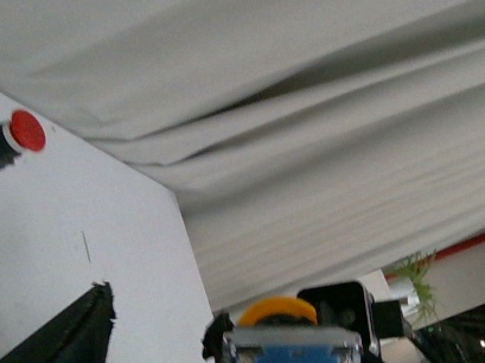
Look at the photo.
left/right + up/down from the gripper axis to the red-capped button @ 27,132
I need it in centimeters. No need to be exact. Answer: It's 20 cm to the left and 8 cm down in the gripper's frame.
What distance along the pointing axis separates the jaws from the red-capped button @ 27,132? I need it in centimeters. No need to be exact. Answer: About 28 cm, forward only.
